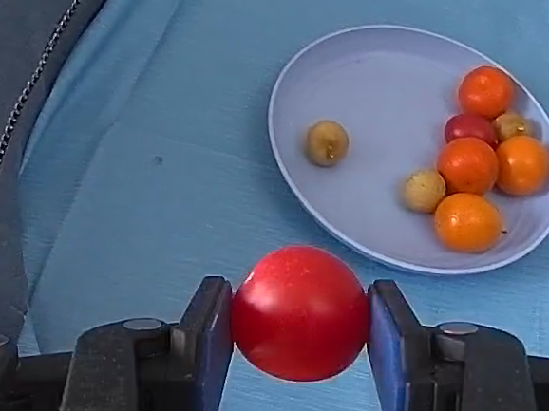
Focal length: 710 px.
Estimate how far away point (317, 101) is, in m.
0.464
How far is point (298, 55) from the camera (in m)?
0.462
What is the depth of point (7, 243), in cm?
34.4
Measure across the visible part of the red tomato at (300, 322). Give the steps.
Physical size ≈ 2.7 cm
Endpoints: (300, 246), (300, 382)
Size in the image = 382 - 246 = 136 px
